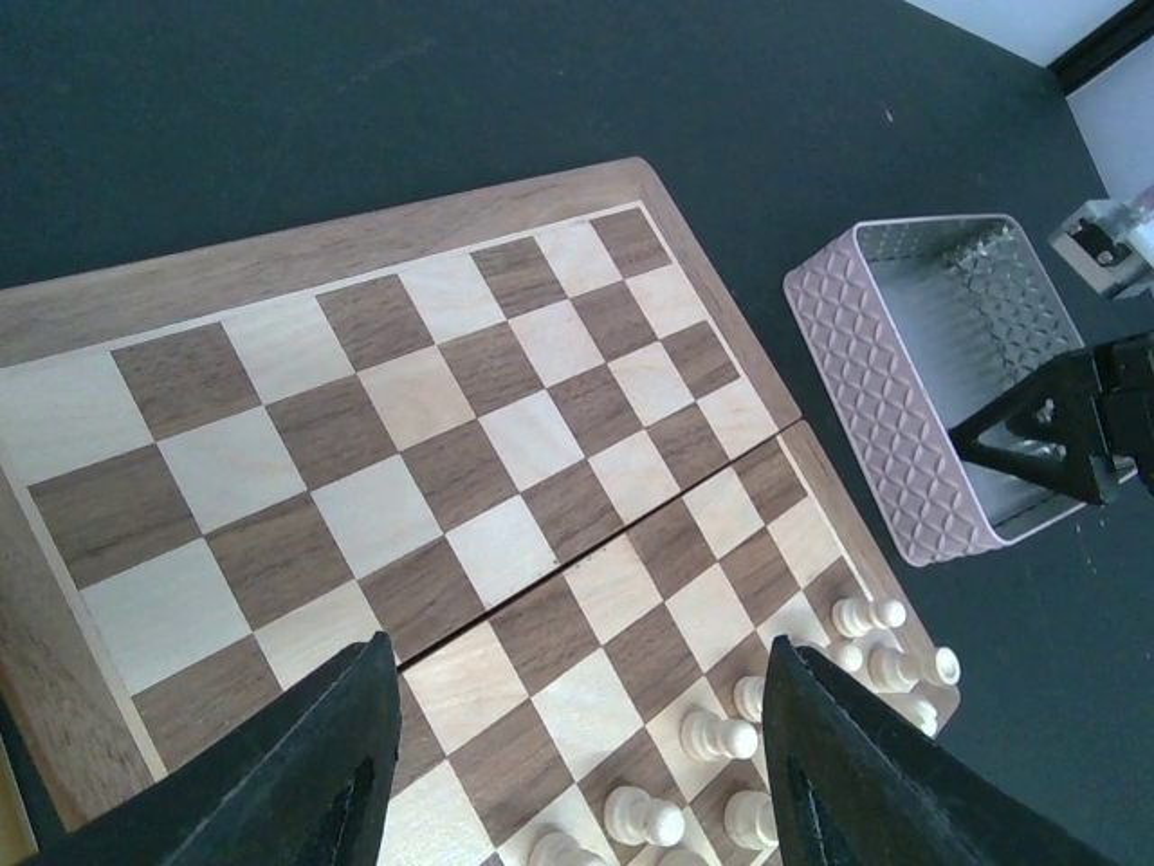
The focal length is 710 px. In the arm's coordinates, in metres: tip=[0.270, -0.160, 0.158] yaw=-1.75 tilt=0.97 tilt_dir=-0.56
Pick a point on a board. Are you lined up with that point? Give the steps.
Board: pixel (554, 704)
Where the gripper would land if lowered straight down: (374, 716)
Gap right in the image ~ 0.056 m
Gap up in the image ~ 0.005 m
Image right, in the arm's axes = (cos(yaw), sin(yaw)) = (cos(-1.75), sin(-1.75)) = (-0.178, -0.984)
Image up, in the arm's axes = (-sin(yaw), cos(yaw)) = (0.984, -0.178)
Move = gap right * image right + gap up * image up = 0.056 * (-0.178, -0.984) + 0.005 * (0.984, -0.178) = (-0.005, -0.056) m
New position = tip + move = (0.270, -0.160) + (-0.005, -0.056) = (0.265, -0.216) m
Length of the move = sqrt((-0.005)**2 + (-0.056)**2) = 0.056 m
Lined up (within 0.02 m)? 0.056 >= 0.02, so no
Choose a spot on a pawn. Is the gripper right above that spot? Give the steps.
Pawn: pixel (639, 819)
Where the gripper would land if lowered straight down: (374, 716)
Gap right in the image ~ 0.078 m
Gap up in the image ~ -0.027 m
Image right, in the arm's axes = (cos(yaw), sin(yaw)) = (cos(-1.75), sin(-1.75)) = (-0.178, -0.984)
Image up, in the arm's axes = (-sin(yaw), cos(yaw)) = (0.984, -0.178)
Move = gap right * image right + gap up * image up = 0.078 * (-0.178, -0.984) + (-0.027) * (0.984, -0.178) = (-0.040, -0.072) m
New position = tip + move = (0.270, -0.160) + (-0.040, -0.072) = (0.230, -0.232) m
Length of the move = sqrt((-0.040)**2 + (-0.072)**2) = 0.082 m
Lined up (within 0.02 m)? 0.082 >= 0.02, so no
